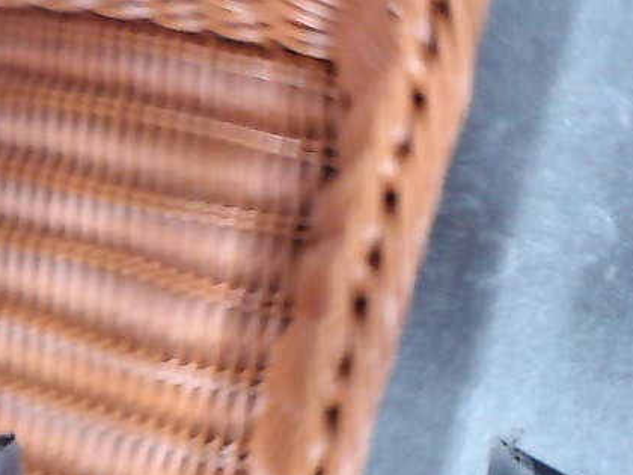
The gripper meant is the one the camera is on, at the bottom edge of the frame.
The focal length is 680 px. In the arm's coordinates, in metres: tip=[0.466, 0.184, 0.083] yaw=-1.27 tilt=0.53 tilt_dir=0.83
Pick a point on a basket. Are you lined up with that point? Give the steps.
Basket: pixel (79, 296)
Where the gripper would land: (276, 450)
Error right in the image ≈ -0.076 m
Error up in the image ≈ 0.038 m
Image right, in the arm's axes = (cos(yaw), sin(yaw)) = (cos(-1.27), sin(-1.27)) = (0.296, -0.955)
Image up, in the arm's axes = (-sin(yaw), cos(yaw)) = (0.955, 0.296)
Move = error right × image right + error up × image up = -0.076 × (0.296, -0.955) + 0.038 × (0.955, 0.296) = (0.014, 0.084) m
Target = tip + move = (0.466, 0.184) + (0.014, 0.084) = (0.480, 0.268) m
Distance to move = √(0.014² + 0.084²) = 0.085 m
Lined up (within 0.02 m)? 0.085 ≥ 0.02, so no
